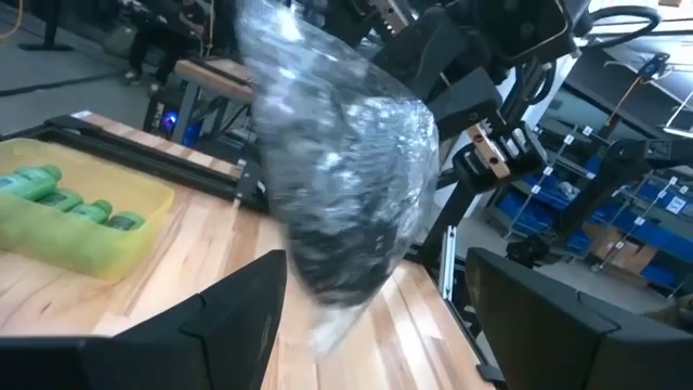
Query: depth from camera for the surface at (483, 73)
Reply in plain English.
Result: Approximately 0.208m.
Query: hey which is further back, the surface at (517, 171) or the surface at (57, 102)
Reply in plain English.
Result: The surface at (57, 102) sits farther back.
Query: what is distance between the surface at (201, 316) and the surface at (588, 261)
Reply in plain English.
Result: It comes to 6.363m.
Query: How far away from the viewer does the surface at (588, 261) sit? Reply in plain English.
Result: 5.211m from the camera.
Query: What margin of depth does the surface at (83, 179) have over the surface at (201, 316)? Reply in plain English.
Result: Roughly 0.381m farther from the camera.
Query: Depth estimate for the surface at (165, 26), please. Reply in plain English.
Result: 3.772m.
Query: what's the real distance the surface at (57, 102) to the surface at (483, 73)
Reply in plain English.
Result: Roughly 3.263m.
